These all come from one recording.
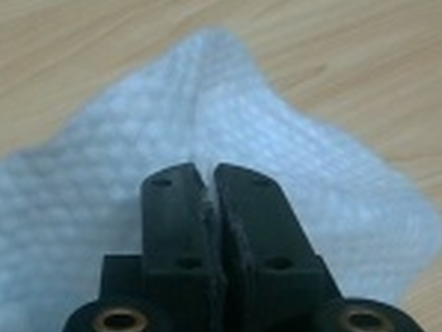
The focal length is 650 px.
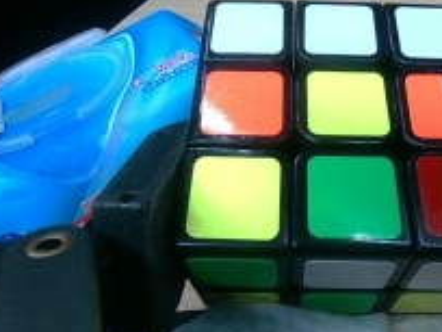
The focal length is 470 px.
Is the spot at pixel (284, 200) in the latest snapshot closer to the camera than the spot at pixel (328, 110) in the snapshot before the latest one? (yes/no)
Yes.

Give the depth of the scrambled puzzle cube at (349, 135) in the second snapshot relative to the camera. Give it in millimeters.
70 millimetres.

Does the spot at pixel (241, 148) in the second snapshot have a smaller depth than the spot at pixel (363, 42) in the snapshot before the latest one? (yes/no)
Yes.

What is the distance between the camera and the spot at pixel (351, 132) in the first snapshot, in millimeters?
298 millimetres.

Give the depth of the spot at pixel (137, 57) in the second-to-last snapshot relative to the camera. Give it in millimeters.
315 millimetres.

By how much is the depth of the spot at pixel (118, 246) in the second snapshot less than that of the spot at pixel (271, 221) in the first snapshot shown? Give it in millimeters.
22 millimetres.

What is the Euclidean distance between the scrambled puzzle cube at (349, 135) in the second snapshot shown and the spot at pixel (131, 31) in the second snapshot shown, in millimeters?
291 millimetres.

